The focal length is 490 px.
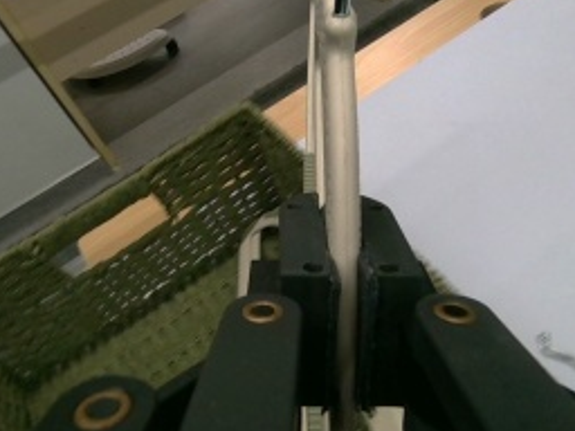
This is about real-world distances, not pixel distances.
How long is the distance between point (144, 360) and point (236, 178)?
0.15 metres

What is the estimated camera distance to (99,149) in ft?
4.80

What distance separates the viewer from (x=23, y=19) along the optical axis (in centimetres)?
119.9

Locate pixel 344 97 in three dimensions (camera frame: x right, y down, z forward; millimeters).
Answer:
(10, -21, 87)

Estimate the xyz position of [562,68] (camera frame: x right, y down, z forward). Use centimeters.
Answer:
(26.1, -14.0, 46.0)

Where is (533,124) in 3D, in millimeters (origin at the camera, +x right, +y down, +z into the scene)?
(215, -80, 426)

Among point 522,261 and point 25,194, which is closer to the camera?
point 522,261

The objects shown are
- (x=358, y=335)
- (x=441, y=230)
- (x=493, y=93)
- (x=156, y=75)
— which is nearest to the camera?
(x=358, y=335)

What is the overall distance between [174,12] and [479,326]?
4.933 ft

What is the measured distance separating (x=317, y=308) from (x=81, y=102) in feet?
6.49

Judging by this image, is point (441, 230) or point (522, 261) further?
point (441, 230)

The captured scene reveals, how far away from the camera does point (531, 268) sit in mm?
344

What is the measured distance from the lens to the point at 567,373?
0.30 meters

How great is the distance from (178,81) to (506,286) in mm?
1613

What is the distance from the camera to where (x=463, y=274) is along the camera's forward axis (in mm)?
354

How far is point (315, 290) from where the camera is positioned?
0.08 m

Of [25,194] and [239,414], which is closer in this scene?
[239,414]

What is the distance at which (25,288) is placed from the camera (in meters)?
0.33

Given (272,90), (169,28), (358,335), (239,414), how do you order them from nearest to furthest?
(239,414) → (358,335) → (272,90) → (169,28)

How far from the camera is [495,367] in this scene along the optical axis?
6.1 cm

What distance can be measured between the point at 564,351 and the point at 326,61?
295 mm

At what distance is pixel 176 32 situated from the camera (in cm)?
200.0

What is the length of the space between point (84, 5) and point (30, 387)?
116.8 centimetres
